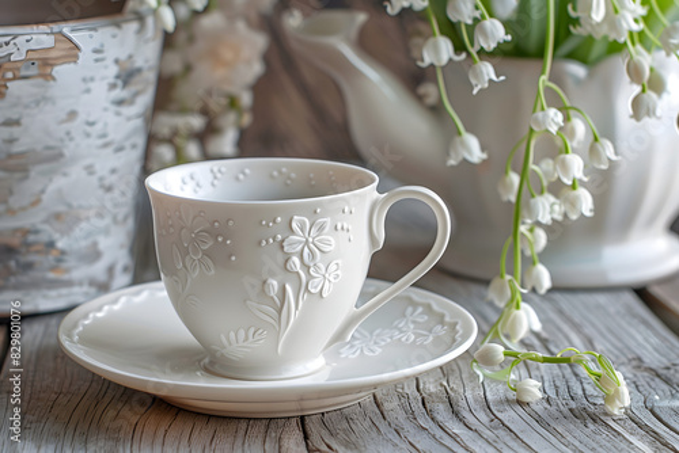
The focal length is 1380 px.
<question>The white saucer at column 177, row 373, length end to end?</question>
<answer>5.9 in</answer>
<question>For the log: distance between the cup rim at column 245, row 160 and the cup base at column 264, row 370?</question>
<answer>3.3 in</answer>
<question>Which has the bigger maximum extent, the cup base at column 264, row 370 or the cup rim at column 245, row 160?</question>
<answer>the cup rim</answer>
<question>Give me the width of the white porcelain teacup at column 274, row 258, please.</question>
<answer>4.0 in</answer>
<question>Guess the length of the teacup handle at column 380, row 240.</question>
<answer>2.7 in</answer>
